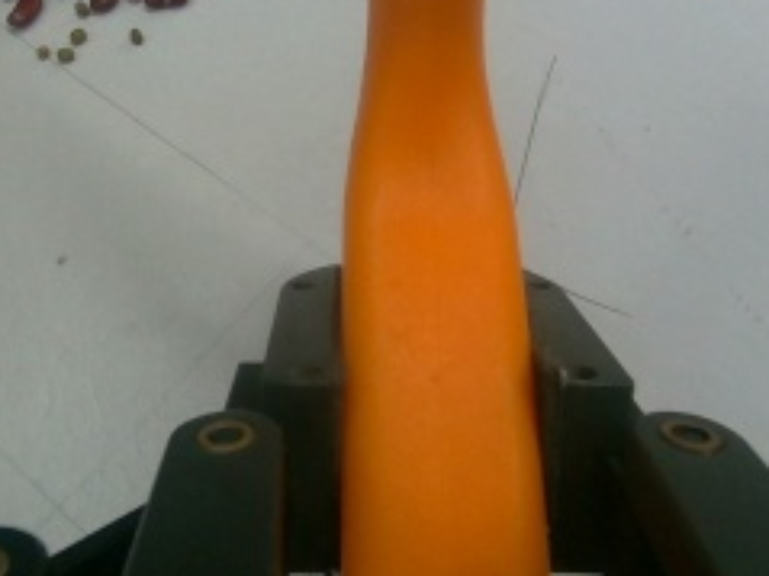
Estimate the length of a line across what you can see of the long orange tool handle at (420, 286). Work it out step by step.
Real size ≈ 2.2 cm
Endpoints: (343, 289), (523, 284)
Size in pixels = √((523 - 343)² + (289 - 284)²) = 180 px
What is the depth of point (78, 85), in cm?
22.1
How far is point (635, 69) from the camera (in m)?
0.227
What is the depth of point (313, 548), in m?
0.077
